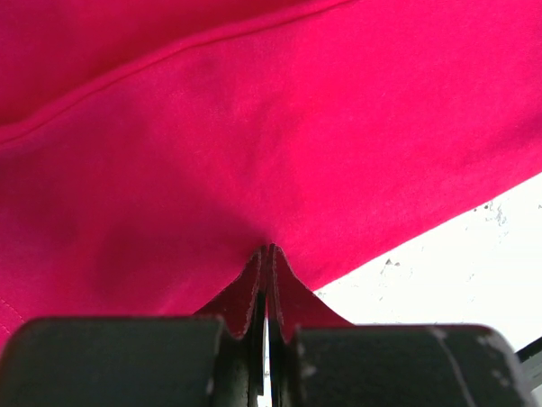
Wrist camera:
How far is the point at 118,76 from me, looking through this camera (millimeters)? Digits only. 99
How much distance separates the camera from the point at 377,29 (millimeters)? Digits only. 122
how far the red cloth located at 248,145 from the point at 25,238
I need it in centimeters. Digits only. 7.7
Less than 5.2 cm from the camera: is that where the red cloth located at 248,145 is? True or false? False
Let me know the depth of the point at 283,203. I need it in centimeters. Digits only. 14.1
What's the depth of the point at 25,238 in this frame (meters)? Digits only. 0.110
